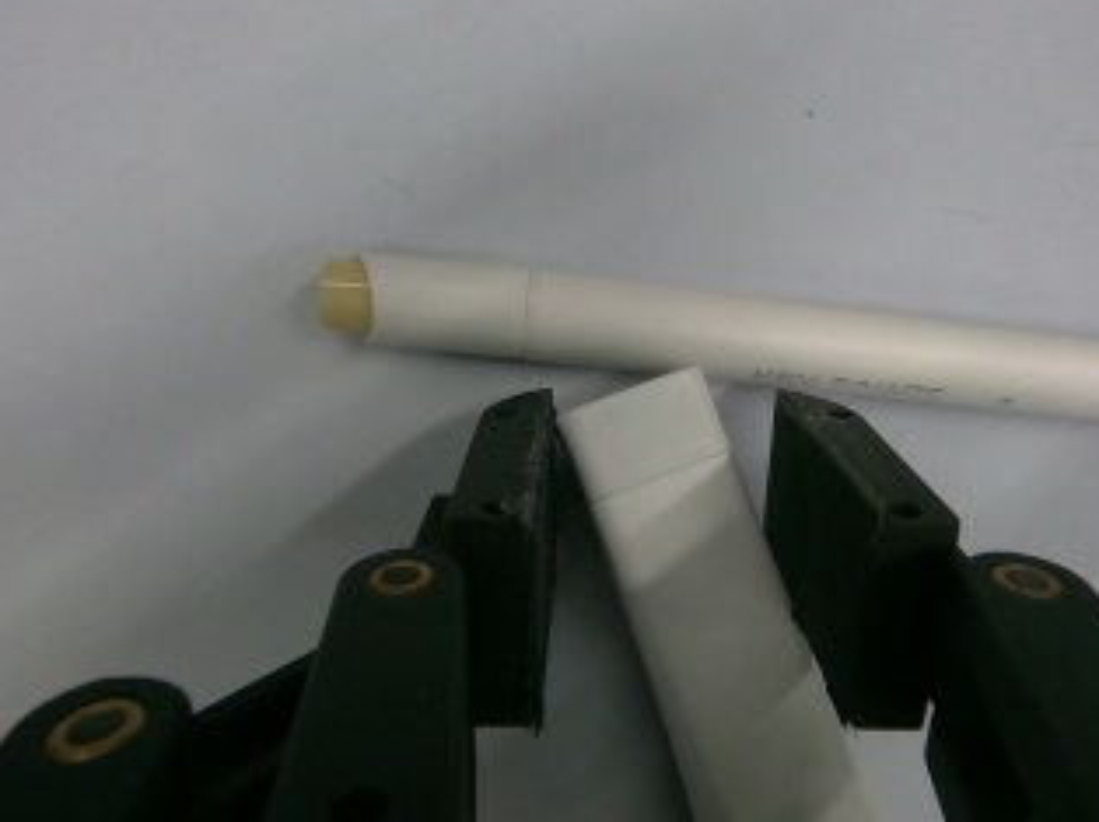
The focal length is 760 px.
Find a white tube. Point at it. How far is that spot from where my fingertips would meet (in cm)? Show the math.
Where the fingertips would meet: at (663, 453), depth ≈ 11.4 cm
White tube: at (467, 306), depth ≈ 10.6 cm
Ahead = object depth - fingertip depth = 10.6 - 11.4 = -0.8 cm
Right of the fingertips ≈ -2.8 cm
Down from the fingertips ≈ -2.1 cm
Distance = √(ahead² + right² + down²) = √((-0.8)² + (-2.8)² + (-2.1)²) = 3.6 cm
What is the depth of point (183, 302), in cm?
11.3
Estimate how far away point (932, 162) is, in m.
0.125
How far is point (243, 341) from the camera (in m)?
0.113
